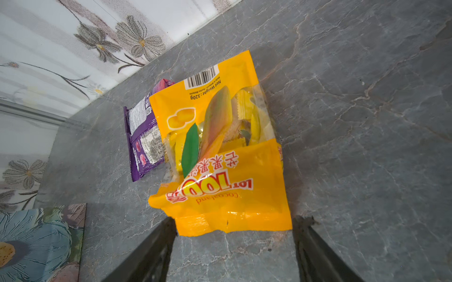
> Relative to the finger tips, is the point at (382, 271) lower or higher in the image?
Lower.
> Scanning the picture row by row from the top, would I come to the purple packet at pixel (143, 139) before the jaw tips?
Yes.
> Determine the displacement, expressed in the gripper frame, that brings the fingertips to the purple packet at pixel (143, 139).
5.8 inches left, 1.5 inches down, 7.0 inches forward.
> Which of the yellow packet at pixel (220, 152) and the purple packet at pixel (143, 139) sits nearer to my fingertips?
The yellow packet.
